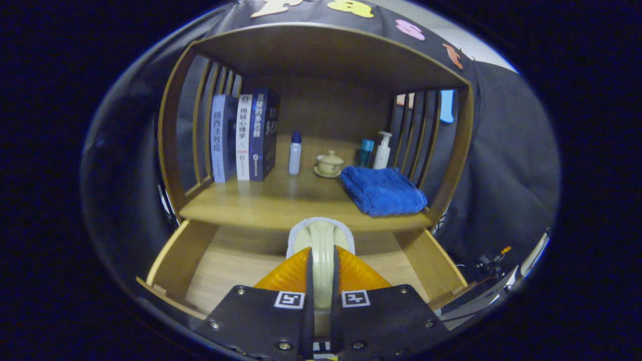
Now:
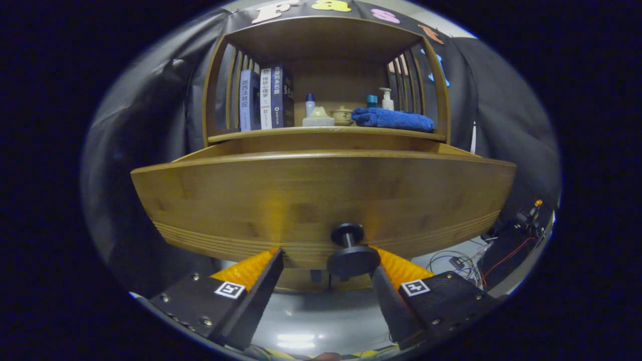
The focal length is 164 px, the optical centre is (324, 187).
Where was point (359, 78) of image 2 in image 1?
[358, 112]
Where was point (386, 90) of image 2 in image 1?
[386, 135]
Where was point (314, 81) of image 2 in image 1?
[305, 109]
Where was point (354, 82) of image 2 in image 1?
[351, 116]
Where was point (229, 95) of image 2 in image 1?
[197, 140]
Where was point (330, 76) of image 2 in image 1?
[324, 105]
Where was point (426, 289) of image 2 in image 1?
on the gripper
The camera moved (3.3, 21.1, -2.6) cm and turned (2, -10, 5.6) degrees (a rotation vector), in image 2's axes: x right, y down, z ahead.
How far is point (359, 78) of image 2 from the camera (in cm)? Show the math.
Match in image 1: (358, 112)
Lens distortion: too large to triangulate
Depth ≈ 52.0 cm
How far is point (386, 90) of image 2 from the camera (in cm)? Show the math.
Match in image 1: (386, 135)
Lens distortion: too large to triangulate
Depth ≈ 47.1 cm
